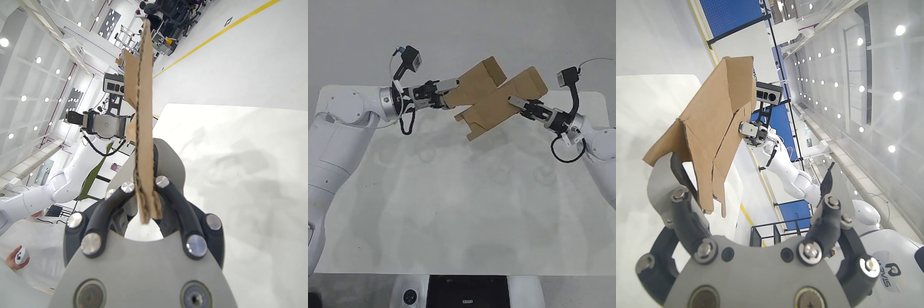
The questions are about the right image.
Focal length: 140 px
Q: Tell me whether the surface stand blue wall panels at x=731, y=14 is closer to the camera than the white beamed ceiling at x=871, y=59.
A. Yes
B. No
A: A.
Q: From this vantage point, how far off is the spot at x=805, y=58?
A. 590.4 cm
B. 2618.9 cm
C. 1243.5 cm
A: A.
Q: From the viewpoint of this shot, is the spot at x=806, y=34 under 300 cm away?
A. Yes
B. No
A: B.
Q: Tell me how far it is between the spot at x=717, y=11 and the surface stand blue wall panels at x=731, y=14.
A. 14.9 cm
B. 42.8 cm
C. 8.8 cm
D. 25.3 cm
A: D.
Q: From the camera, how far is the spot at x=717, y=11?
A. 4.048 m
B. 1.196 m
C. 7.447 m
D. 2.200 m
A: D.
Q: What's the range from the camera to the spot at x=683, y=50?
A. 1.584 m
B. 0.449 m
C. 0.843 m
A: A.
